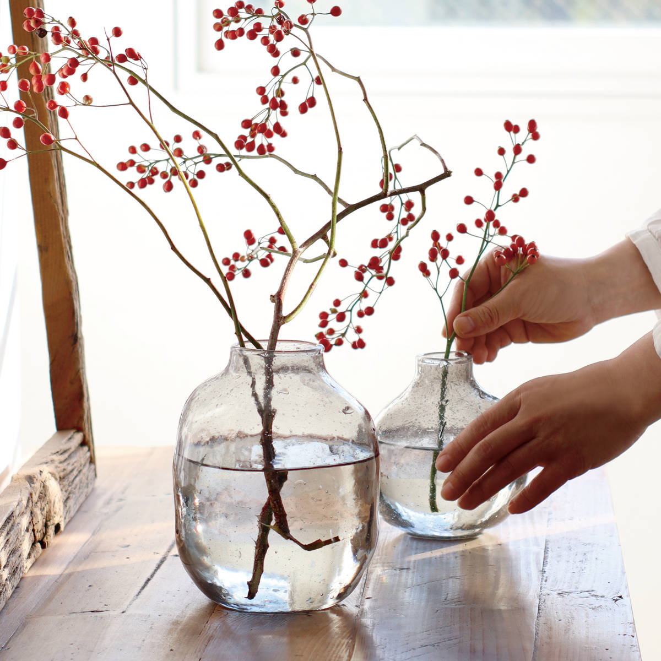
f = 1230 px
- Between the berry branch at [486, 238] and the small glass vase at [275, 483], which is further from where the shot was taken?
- The berry branch, I'd say.
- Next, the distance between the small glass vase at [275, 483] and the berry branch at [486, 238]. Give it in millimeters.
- I get 306 millimetres.
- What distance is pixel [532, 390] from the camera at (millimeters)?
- Depth: 943 millimetres.
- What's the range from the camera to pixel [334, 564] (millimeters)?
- Pixel [334, 564] sits about 912 millimetres away.
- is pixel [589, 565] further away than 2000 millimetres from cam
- no
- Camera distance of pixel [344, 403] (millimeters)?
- Pixel [344, 403] sits about 939 millimetres away.
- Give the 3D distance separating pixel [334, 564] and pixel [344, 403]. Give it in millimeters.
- The distance is about 121 millimetres.
